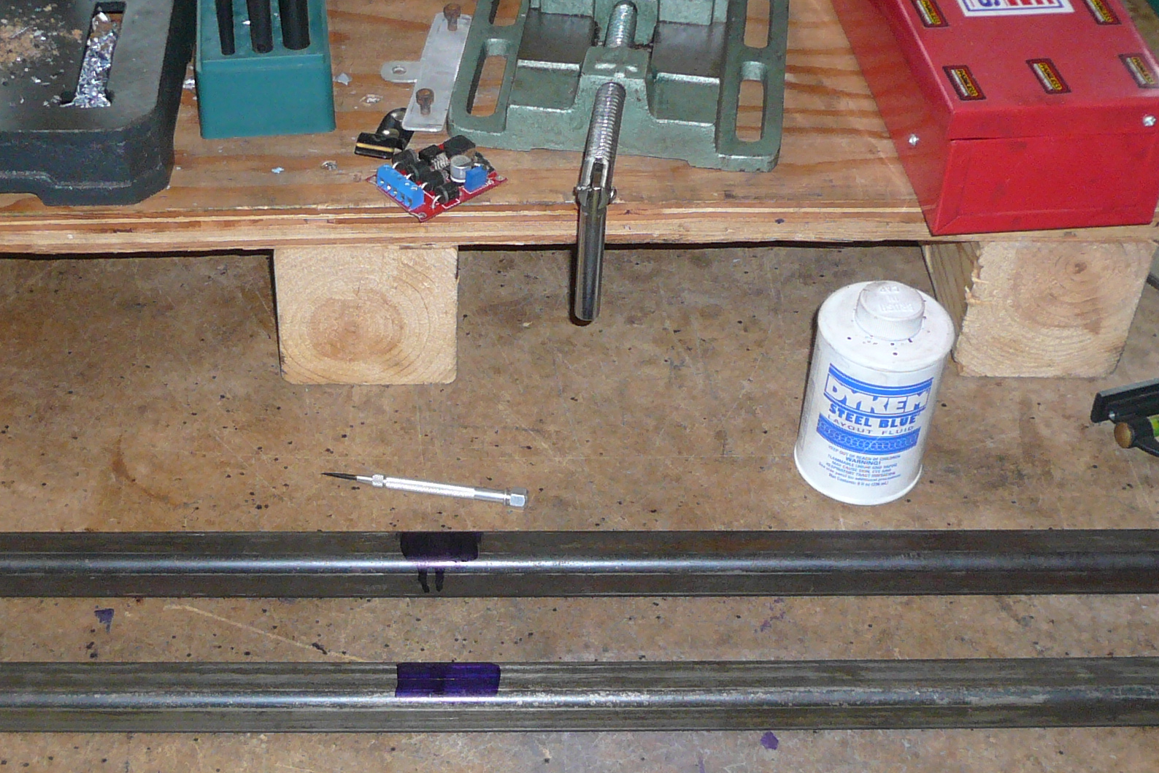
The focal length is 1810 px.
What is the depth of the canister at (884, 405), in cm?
86.0
